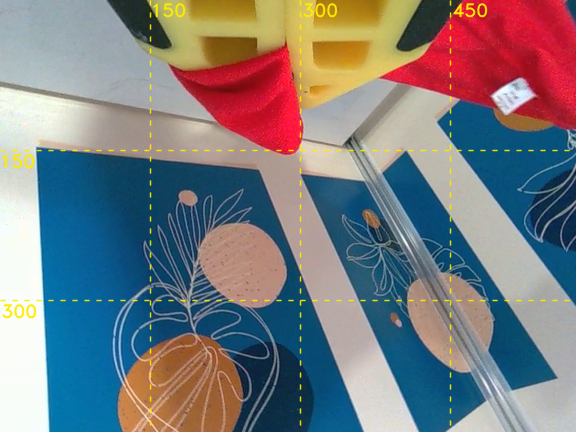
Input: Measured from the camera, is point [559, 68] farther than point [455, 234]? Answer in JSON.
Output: {"result": false}
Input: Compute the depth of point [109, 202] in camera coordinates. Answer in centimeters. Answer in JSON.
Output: {"result_cm": 56}
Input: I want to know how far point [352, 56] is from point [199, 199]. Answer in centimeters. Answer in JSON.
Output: {"result_cm": 61}
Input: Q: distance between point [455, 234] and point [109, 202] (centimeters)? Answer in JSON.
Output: {"result_cm": 76}
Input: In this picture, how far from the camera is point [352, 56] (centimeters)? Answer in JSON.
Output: {"result_cm": 7}
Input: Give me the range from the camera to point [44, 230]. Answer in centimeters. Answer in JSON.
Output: {"result_cm": 48}
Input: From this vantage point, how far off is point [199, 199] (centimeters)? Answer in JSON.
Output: {"result_cm": 66}
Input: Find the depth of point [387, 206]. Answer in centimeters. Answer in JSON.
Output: {"result_cm": 99}
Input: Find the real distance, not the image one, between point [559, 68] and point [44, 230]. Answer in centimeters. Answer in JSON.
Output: {"result_cm": 62}
